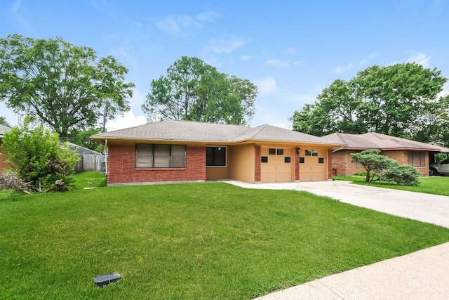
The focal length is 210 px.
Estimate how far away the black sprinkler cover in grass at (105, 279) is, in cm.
251.5
